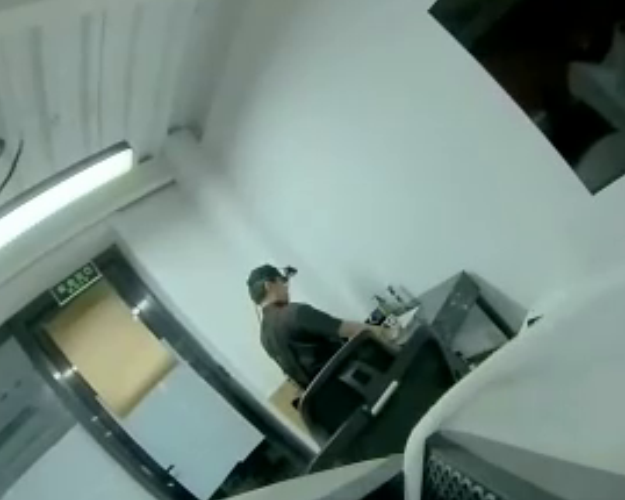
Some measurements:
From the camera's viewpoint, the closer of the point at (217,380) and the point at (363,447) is the point at (363,447).
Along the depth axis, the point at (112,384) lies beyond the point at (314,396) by 1.55 m.
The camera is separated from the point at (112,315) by 2.56 m.
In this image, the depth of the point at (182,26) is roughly 1.87 m.
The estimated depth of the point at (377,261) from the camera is 2.13 m.
